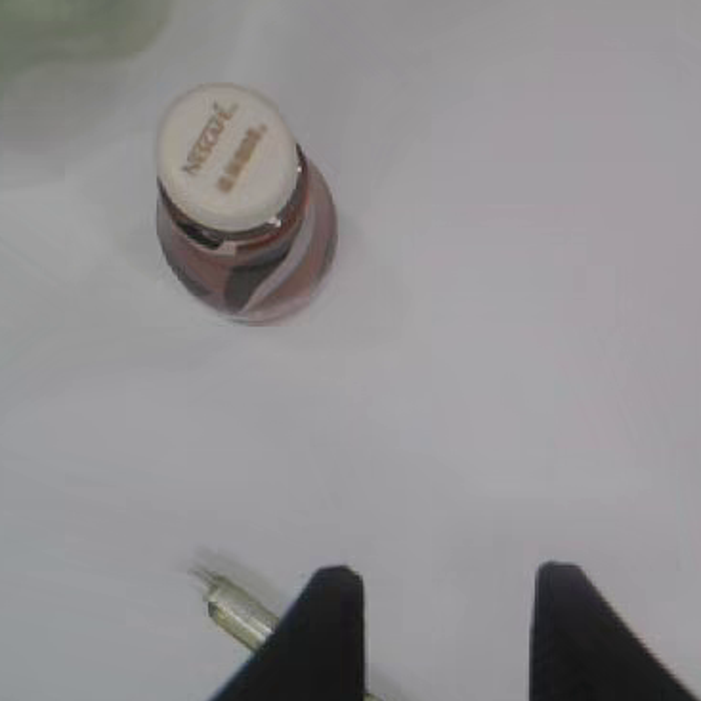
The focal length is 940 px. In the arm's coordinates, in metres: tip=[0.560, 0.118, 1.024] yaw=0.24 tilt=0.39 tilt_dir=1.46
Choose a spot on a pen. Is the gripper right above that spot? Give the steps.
Pen: at (233, 610)
Where the gripper would land: (349, 465)
Offset right in the image ≈ -0.043 m
Offset up in the image ≈ -0.054 m
Image right, in the arm's axes = (cos(yaw), sin(yaw)) = (cos(0.24), sin(0.24)) = (0.971, 0.238)
Image up, in the arm's axes = (-sin(yaw), cos(yaw)) = (-0.238, 0.971)
Move = offset right * image right + offset up * image up = -0.043 * (0.971, 0.238) + (-0.054) * (-0.238, 0.971) = (-0.029, -0.063) m
New position = tip + move = (0.560, 0.118) + (-0.029, -0.063) = (0.531, 0.055) m
Length of the move = sqrt((-0.029)^2 + (-0.063)^2) = 0.069 m
Lined up (within 0.02 m)? 0.069 >= 0.02, so no
